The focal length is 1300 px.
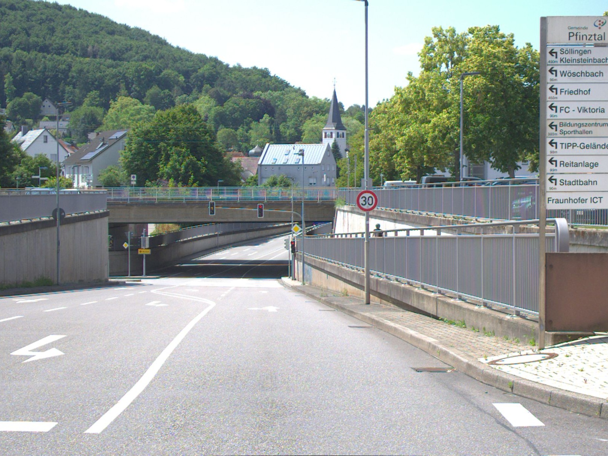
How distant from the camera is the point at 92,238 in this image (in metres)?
69.2

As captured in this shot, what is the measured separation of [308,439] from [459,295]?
15.2 meters

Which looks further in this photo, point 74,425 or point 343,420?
point 343,420

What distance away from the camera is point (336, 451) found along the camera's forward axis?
9098mm

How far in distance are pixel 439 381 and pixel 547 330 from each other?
7.44ft

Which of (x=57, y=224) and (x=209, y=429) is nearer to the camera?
(x=209, y=429)

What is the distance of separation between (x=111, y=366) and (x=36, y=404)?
3625mm

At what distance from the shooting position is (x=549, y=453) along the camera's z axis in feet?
30.1

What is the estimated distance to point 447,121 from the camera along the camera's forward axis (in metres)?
61.2

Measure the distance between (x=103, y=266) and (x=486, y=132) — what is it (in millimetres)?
31976

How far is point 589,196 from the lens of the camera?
1455 centimetres

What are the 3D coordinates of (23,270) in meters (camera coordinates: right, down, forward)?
(-10.66, 1.62, 49.60)

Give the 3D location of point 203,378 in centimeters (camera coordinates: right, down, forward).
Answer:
(-105, 157, 1373)

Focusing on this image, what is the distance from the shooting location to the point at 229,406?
37.2 ft

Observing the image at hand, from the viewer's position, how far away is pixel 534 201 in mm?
35613

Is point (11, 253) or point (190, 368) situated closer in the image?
point (190, 368)

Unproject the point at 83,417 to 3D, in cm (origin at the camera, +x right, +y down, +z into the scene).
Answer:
(-178, 152, 1051)

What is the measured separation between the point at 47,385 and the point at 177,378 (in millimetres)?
1515

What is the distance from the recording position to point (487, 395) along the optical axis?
12.6 m

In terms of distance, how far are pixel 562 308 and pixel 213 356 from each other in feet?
15.0

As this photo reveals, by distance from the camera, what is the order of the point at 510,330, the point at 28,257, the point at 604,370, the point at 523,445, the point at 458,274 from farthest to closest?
the point at 28,257, the point at 458,274, the point at 510,330, the point at 604,370, the point at 523,445

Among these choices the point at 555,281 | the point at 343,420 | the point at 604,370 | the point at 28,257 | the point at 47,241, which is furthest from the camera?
the point at 47,241

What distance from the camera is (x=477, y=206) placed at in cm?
4337
